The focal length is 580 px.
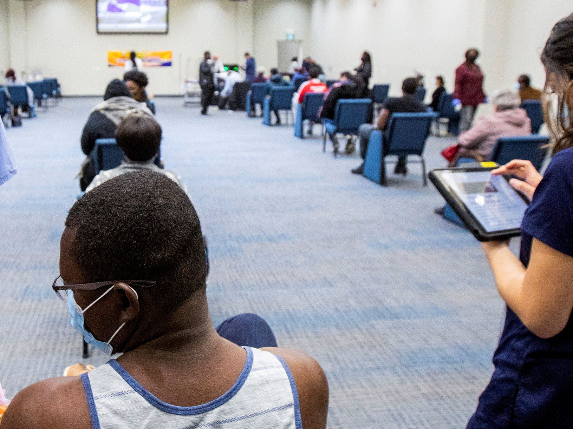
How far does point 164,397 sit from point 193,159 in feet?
23.1

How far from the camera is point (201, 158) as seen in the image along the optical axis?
7.78m

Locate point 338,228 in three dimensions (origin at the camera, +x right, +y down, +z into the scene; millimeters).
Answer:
(397, 95, 4939)

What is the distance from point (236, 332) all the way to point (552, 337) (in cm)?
63

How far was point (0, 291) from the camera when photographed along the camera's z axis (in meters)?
3.27

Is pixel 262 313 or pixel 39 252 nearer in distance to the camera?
pixel 262 313

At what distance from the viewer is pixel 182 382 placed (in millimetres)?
818

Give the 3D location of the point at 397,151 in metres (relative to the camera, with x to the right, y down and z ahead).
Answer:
(1.15, -0.70, 6.42)

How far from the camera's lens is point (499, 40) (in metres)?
10.3

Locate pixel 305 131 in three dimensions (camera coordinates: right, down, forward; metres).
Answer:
(0.29, -1.52, 10.46)

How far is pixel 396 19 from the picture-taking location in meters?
13.9

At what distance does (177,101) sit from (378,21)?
656cm

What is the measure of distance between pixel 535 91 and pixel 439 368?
22.7ft

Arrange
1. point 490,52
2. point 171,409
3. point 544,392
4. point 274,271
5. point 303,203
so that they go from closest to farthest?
point 171,409 < point 544,392 < point 274,271 < point 303,203 < point 490,52

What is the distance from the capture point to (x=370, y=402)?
8.41 ft

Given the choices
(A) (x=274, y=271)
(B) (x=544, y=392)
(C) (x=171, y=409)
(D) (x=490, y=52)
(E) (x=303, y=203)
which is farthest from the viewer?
(D) (x=490, y=52)

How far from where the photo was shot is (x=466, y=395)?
2.68 m

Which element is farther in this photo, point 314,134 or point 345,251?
point 314,134

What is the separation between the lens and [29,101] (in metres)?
11.7

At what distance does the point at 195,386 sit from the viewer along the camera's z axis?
0.82 meters

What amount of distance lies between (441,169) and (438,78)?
30.9 ft

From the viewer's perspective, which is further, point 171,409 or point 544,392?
point 544,392

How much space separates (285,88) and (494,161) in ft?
23.2
